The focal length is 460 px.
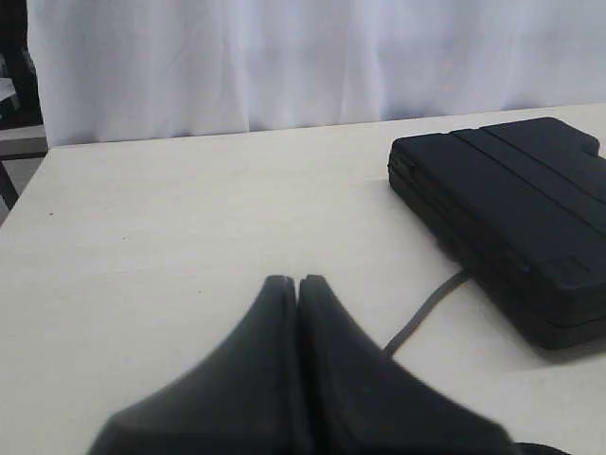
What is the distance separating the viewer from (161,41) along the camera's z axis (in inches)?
21.39

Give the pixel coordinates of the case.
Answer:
(517,209)

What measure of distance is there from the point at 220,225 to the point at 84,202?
15.1 cm

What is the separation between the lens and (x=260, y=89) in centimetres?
59.4

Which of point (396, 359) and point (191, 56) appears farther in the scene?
point (191, 56)

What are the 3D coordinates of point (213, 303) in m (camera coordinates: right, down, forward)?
(-0.069, 0.077, 0.369)

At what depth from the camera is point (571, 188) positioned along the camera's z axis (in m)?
0.380

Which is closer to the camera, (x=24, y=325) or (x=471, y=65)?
(x=24, y=325)

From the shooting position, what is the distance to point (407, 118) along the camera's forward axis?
65.0 centimetres

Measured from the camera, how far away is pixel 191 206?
1.581ft

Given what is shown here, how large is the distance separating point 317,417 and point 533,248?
30.3 centimetres

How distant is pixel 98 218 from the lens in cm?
46.5

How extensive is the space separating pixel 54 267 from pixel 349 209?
27.7 cm

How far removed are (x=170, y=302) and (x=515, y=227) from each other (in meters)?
0.271

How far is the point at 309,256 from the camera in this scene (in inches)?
16.47

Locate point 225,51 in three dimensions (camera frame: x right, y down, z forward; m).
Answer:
(-0.090, -0.184, 0.557)

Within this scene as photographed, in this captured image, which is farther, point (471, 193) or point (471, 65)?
point (471, 65)

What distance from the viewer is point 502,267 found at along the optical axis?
1.094ft
